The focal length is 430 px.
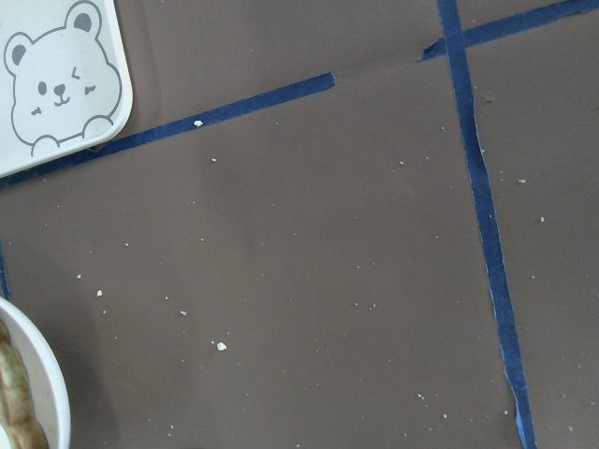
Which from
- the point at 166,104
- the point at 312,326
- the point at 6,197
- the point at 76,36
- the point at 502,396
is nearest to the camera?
the point at 502,396

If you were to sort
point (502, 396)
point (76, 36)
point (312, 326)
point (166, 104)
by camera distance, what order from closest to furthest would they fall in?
point (502, 396), point (312, 326), point (166, 104), point (76, 36)

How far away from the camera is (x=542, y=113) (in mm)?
236

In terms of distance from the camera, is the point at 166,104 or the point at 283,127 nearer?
the point at 283,127

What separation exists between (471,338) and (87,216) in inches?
11.58

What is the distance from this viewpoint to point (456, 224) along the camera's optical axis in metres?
0.254

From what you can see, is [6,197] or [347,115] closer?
[347,115]

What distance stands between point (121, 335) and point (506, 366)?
277 millimetres

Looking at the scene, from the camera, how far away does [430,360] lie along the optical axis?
0.264m

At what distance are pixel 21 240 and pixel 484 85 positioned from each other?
0.378 meters

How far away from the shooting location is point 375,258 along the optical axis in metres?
0.271

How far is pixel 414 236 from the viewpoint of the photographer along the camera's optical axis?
0.861 feet

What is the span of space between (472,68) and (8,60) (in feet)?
1.186

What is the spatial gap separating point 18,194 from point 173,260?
163 mm

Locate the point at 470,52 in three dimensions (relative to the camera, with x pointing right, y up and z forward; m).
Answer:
(0.096, 0.097, 0.245)

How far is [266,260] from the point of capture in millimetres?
296

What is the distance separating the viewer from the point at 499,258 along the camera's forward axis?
0.248m

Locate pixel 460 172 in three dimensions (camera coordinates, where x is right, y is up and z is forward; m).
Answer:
(0.092, 0.029, 0.251)

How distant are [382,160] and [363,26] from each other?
8.2 cm

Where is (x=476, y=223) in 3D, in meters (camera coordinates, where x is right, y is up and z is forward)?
(0.102, 0.000, 0.250)

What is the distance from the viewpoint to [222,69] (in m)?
0.297

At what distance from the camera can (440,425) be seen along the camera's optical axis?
26.5cm
